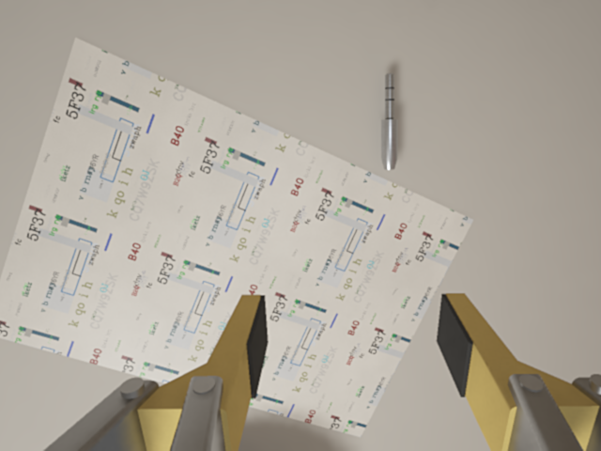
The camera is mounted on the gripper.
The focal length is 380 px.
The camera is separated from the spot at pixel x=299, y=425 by 32.1 centimetres.
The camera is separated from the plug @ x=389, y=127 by 25.7 centimetres.
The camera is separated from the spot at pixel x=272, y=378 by 30.8 centimetres.
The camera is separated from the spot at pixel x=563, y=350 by 32.6 centimetres.
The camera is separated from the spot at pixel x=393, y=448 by 33.5 centimetres.
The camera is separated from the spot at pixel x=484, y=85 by 26.6 centimetres.
